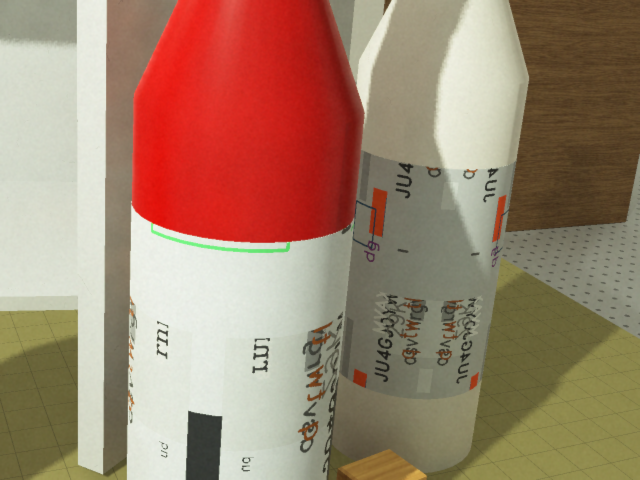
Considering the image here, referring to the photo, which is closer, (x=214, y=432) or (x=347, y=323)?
(x=214, y=432)

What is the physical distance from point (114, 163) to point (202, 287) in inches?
4.16

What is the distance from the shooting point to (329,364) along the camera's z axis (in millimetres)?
318

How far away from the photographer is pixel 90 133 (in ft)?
1.202

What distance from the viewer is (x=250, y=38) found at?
10.74 inches

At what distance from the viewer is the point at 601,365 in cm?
57.0

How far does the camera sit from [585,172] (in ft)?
10.301

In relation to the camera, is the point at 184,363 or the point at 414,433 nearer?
the point at 184,363

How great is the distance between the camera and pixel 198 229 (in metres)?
0.283

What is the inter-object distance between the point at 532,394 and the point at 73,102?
1.533 ft

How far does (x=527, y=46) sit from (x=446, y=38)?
2.603 meters

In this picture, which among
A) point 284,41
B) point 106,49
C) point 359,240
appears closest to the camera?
point 284,41

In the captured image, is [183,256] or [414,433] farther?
[414,433]

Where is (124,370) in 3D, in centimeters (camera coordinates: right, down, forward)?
(-8.7, 5.8, 41.1)

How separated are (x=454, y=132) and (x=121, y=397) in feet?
0.613

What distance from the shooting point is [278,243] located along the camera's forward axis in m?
0.285

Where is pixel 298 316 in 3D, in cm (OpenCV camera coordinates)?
(-0.7, 2.5, 29.8)

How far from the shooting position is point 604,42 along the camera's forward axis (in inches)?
117.64

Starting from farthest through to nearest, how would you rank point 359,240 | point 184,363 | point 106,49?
point 359,240 → point 106,49 → point 184,363

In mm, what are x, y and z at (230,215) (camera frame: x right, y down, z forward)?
(-27, -7, 280)

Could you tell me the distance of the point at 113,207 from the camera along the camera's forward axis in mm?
378

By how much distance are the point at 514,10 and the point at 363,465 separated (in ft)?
8.491

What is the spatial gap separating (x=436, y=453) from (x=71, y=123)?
0.486m
